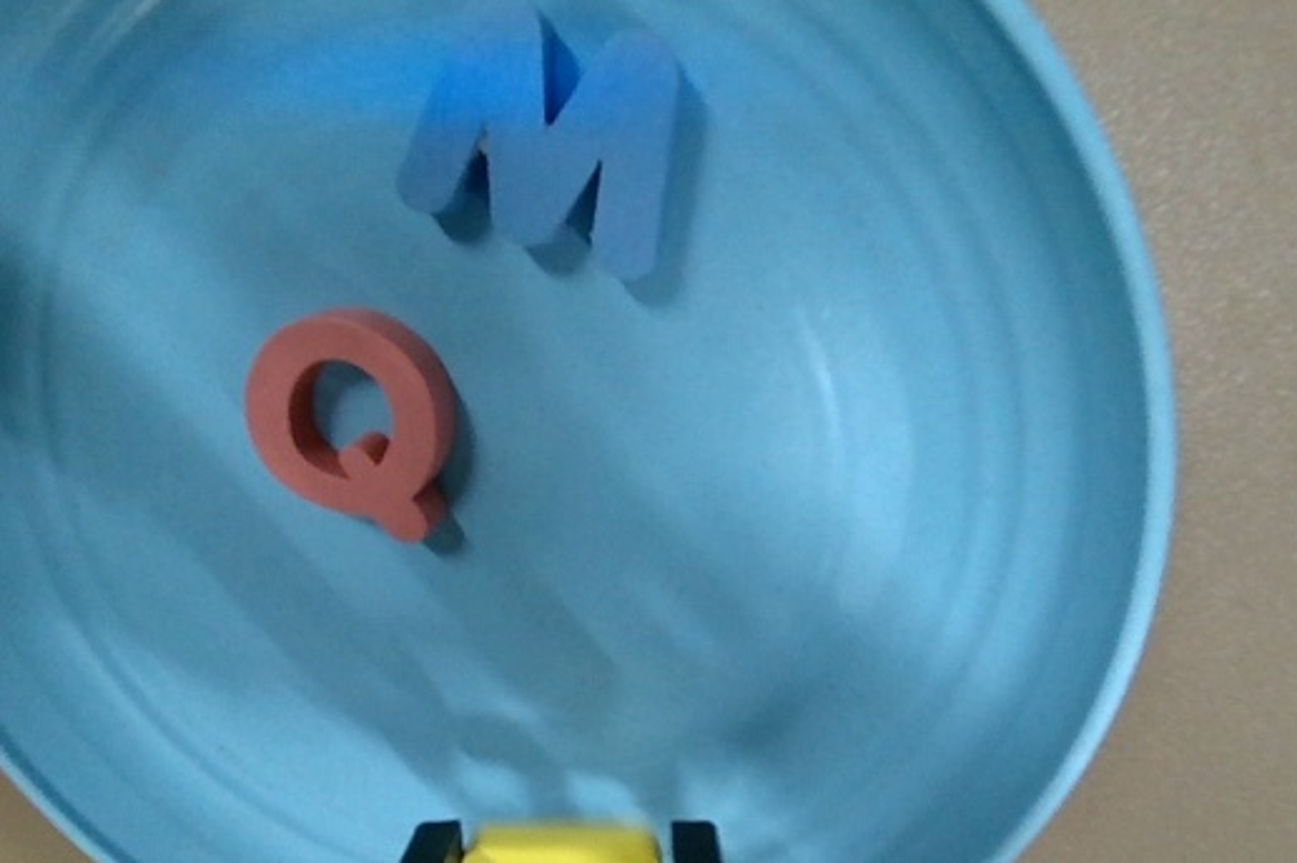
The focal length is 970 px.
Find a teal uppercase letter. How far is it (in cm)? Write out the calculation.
Position in the image: (610, 136)
Endpoints: (434, 88), (669, 168)
Size in the image = √((669 − 434)² + (168 − 88)²) = 248 px
Real size ≈ 3.3 cm
Distance = focal length × real size ÷ size in the image = 970 × 3.3 ÷ 248 = 12.9 cm
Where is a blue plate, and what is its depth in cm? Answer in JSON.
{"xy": [801, 553], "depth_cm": 15.2}
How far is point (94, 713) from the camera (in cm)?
17.7
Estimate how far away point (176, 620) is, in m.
0.175
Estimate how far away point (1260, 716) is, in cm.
15.2
